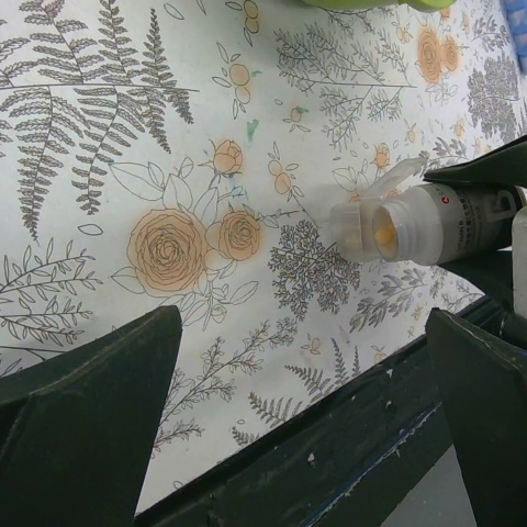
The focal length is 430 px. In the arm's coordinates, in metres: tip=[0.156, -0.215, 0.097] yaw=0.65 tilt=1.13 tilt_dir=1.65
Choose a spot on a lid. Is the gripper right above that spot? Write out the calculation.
Lid: pixel (351, 219)
Spot straight below the gripper: (177, 304)
Error right in the picture ≈ 0.117 m
Error up in the picture ≈ 0.048 m
Picture right, in the arm's axes = (cos(yaw), sin(yaw)) = (cos(0.65), sin(0.65)) = (0.796, 0.605)
Picture up, in the arm's axes = (-sin(yaw), cos(yaw)) = (-0.605, 0.796)
Move = error right * picture right + error up * picture up = 0.117 * (0.796, 0.605) + 0.048 * (-0.605, 0.796) = (0.064, 0.109) m
New position = tip + move = (0.156, -0.215) + (0.064, 0.109) = (0.220, -0.106) m
Length of the move = sqrt(0.064^2 + 0.109^2) = 0.126 m
Lined up (within 0.02 m)? 0.126 >= 0.02, so no
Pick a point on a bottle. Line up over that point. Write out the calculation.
Bottle: pixel (434, 224)
Spot straight below the gripper: (177, 304)
Error right in the picture ≈ 0.120 m
Error up in the picture ≈ 0.041 m
Picture right, in the arm's axes = (cos(yaw), sin(yaw)) = (cos(0.65), sin(0.65)) = (0.796, 0.605)
Picture up, in the arm's axes = (-sin(yaw), cos(yaw)) = (-0.605, 0.796)
Move = error right * picture right + error up * picture up = 0.120 * (0.796, 0.605) + 0.041 * (-0.605, 0.796) = (0.071, 0.105) m
New position = tip + move = (0.156, -0.215) + (0.071, 0.105) = (0.227, -0.110) m
Length of the move = sqrt(0.071^2 + 0.105^2) = 0.127 m
Lined up before moving (within 0.02 m)? 0.127 >= 0.02, so no
